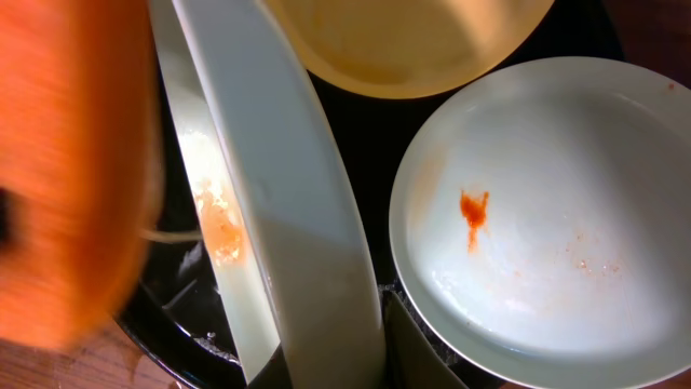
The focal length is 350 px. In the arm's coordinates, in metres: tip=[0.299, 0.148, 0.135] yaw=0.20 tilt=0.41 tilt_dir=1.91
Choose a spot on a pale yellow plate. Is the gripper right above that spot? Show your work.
Pale yellow plate: at (400, 43)
Going straight down, the gripper lands at: (341, 321)
Offset right in the image ≈ 0.028 m
Offset up in the image ≈ 0.126 m
Image right, in the arm's axes = (cos(yaw), sin(yaw)) = (cos(0.20), sin(0.20)) = (0.980, 0.199)
Image up, in the arm's axes = (-sin(yaw), cos(yaw)) = (-0.199, 0.980)
Move = offset right × image right + offset up × image up = 0.028 × (0.980, 0.199) + 0.126 × (-0.199, 0.980) = (0.002, 0.129) m
Goal = tip + move = (0.299, 0.148) + (0.002, 0.129) = (0.301, 0.277) m
Length of the move = √(0.002² + 0.129²) = 0.129 m
Lined up (within 0.02 m)? 0.129 ≥ 0.02, so no
